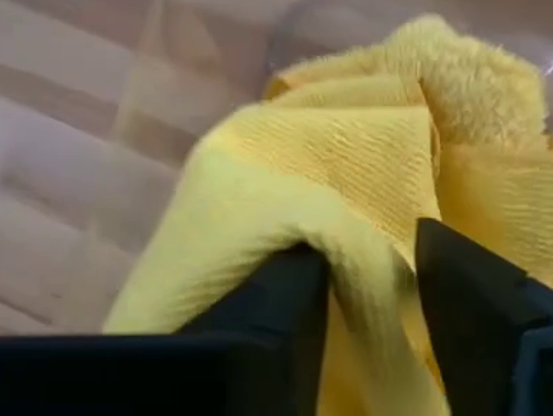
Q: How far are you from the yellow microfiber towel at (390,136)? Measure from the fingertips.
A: The Euclidean distance from the gripper fingertips to the yellow microfiber towel is 3.0 centimetres.
